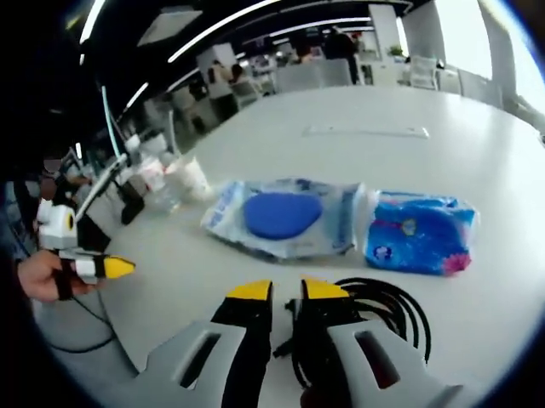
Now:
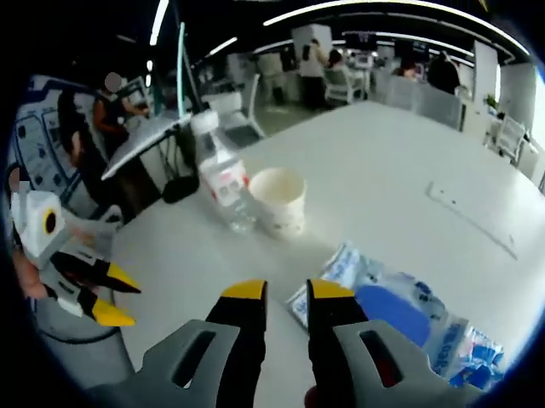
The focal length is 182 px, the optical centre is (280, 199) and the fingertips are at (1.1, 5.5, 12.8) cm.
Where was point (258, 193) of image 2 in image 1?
[170, 172]
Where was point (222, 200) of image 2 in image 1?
[153, 187]
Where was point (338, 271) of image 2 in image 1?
[229, 195]
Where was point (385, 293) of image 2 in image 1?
[269, 196]
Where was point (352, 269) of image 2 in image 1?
[240, 192]
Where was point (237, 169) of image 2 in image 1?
[156, 164]
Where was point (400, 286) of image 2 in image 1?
[282, 189]
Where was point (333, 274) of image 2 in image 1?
[226, 198]
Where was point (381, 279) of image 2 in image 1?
[264, 189]
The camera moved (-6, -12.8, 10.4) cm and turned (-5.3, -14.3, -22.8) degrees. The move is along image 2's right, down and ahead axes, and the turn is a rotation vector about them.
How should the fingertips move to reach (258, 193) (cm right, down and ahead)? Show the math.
Match in image 1: (170, 172)
Lens distortion: too large to triangulate
Estimated depth ~ 22.9 cm
Right of the camera = (x - centre x) * depth / focal length = (258 - 280) * 22.9 / 182 = -2.8 cm
Down from the camera = (y - centre y) * depth / focal length = (193 - 199) * 22.9 / 182 = -0.8 cm
Offset = (right, down, depth) - fingertips = (-2.8, -0.8, 22.9) - (1.1, 5.5, 12.8) = (-3.9, -6.3, 10.1) cm
Would closing now pinch that exact spot? no
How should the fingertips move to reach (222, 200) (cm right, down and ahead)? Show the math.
Match in image 1: (153, 187)
Lens distortion: too large to triangulate
Estimated depth ~ 21.9 cm
Right of the camera ~ -7.3 cm
Down from the camera ~ 0.1 cm
Offset = (right, down, depth) - fingertips = (-7.3, 0.1, 21.9) - (1.1, 5.5, 12.8) = (-8.4, -5.4, 9.1) cm
Would closing now pinch that exact spot? no
